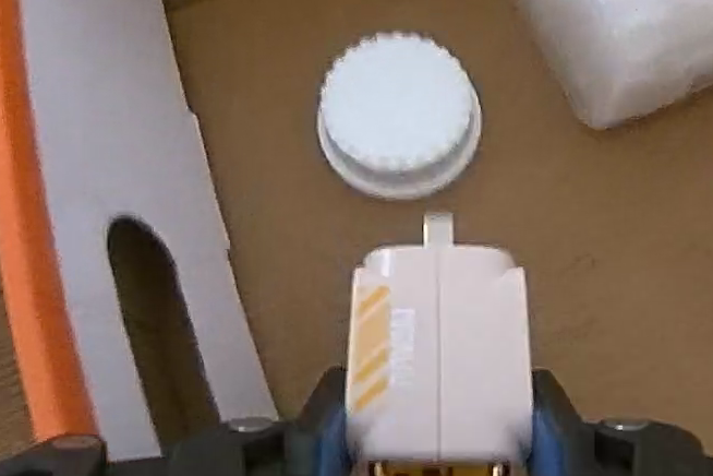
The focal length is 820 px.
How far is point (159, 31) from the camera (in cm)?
20.4
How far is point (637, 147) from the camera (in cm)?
20.7
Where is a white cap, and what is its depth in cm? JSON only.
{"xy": [396, 120], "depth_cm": 19.2}
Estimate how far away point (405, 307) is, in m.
0.143
